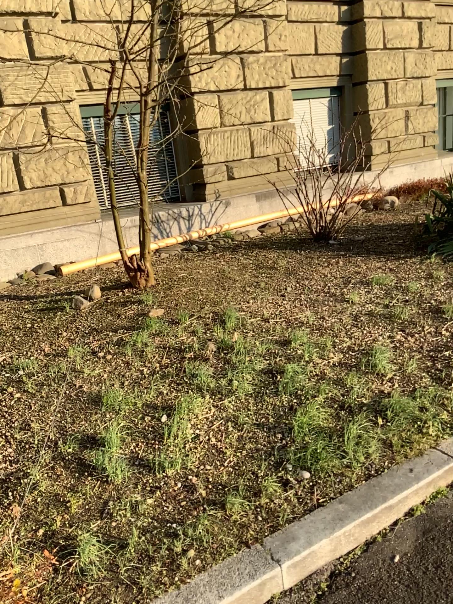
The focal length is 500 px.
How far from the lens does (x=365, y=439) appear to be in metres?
2.36

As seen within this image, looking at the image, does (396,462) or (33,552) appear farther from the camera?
(396,462)

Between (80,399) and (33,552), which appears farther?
(80,399)

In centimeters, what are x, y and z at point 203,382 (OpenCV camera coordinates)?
(-14, 52, 301)

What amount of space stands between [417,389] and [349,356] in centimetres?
53

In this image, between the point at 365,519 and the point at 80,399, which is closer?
the point at 365,519

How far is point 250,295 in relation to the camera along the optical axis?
14.6 feet

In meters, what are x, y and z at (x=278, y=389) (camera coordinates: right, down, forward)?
(0.30, 0.54, 2.87)

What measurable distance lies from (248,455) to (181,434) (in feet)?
1.21

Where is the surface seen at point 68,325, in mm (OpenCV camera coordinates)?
(-1294, 249, 4113)

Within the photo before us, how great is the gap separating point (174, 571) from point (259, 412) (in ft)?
3.45

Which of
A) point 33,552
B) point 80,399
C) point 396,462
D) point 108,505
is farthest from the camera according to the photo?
point 80,399

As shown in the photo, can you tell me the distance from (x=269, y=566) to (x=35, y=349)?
257 cm

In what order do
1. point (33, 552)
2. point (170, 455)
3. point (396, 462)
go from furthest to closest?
point (170, 455) > point (396, 462) > point (33, 552)

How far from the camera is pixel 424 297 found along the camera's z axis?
4.09 metres

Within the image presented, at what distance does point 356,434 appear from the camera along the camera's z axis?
7.88 ft

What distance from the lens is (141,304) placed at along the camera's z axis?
14.3 feet

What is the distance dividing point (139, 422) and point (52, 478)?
54 cm

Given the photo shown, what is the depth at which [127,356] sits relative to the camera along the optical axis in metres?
3.40

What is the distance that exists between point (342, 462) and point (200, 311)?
209 centimetres

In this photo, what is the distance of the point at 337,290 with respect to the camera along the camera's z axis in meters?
4.44

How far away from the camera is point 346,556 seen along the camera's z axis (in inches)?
74.9

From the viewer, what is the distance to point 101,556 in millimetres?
1820
